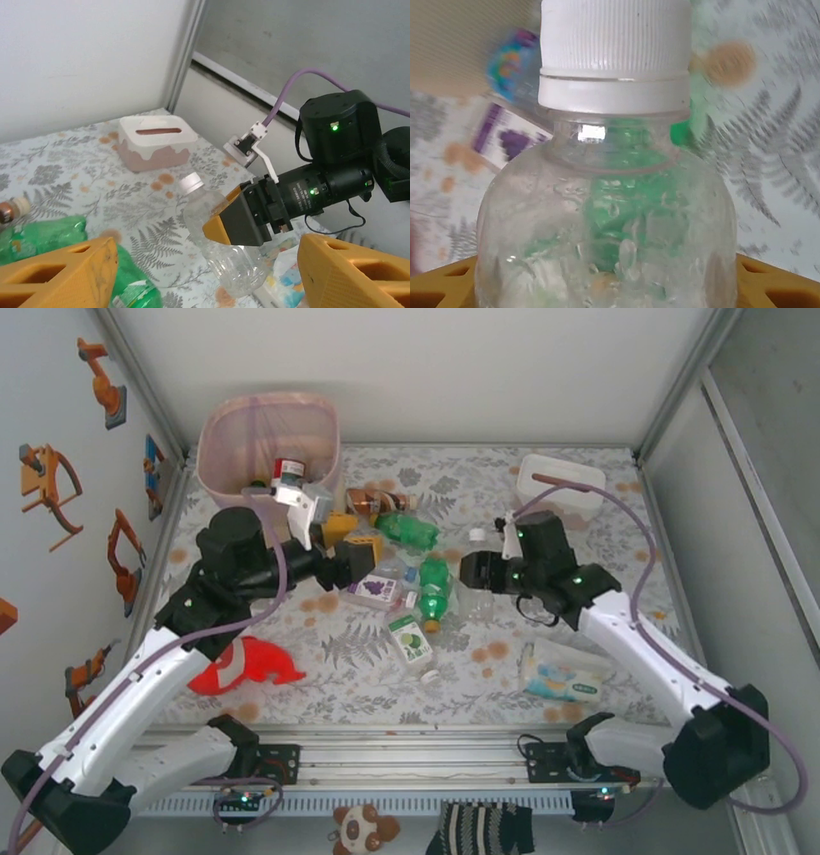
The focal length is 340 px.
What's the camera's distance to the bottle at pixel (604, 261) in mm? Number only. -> 62
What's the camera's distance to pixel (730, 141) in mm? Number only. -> 263
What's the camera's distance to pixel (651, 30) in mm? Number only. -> 64
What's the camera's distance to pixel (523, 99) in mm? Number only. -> 320
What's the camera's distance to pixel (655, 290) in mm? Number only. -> 61
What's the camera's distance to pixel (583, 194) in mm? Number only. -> 66
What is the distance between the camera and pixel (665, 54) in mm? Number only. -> 67
